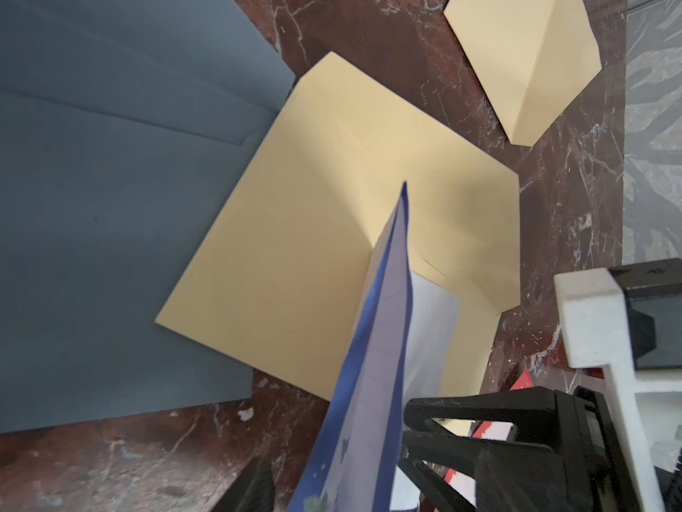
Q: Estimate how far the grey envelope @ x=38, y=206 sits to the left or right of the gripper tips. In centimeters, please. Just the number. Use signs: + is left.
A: 9.4
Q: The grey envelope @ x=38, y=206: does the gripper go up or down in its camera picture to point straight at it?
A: up
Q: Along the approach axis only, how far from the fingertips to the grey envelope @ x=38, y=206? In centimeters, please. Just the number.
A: 3.3
